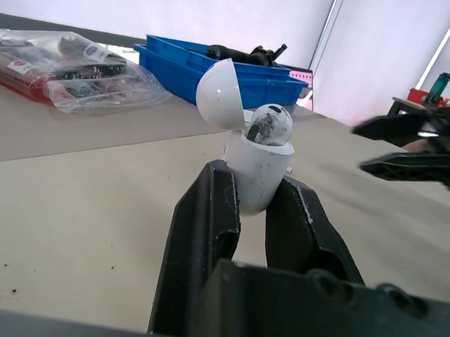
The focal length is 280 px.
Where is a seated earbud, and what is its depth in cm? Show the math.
Location: (271, 125)
Endpoints: (251, 118), (291, 133)
Apparent span = sqrt((291 - 251)^2 + (133 - 118)^2) = 43 px
True span ≈ 1.3 cm
Distance = focal length * true span / apparent span = 280 * 1.3 / 43 = 8.5 cm
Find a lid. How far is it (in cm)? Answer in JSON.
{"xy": [219, 92], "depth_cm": 7.7}
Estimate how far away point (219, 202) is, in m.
0.07
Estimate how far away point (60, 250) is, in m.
0.16
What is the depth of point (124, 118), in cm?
36.3
